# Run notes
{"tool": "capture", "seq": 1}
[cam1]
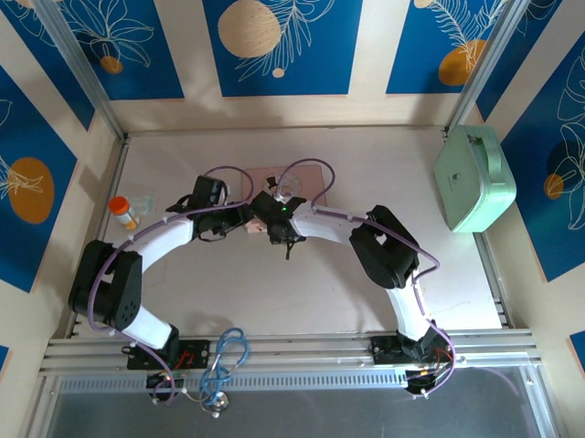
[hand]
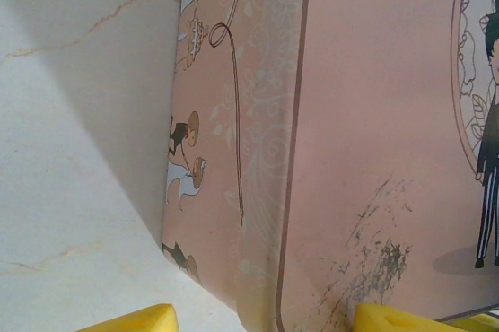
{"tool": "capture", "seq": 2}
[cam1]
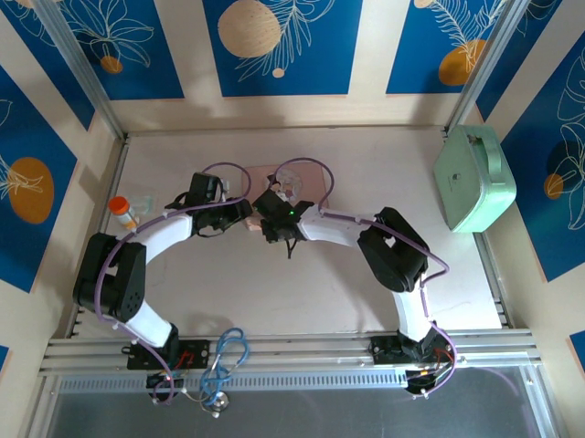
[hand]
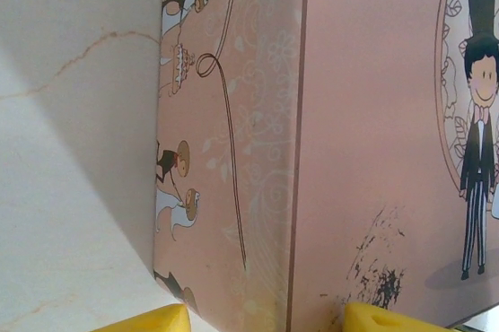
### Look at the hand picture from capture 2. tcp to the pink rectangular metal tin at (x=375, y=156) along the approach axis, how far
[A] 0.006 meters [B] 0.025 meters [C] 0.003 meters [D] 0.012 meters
[B]

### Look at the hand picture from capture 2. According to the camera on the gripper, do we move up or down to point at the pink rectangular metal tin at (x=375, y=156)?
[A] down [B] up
[B]

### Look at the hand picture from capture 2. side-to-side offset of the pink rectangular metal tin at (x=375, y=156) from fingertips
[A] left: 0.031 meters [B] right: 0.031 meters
[B]

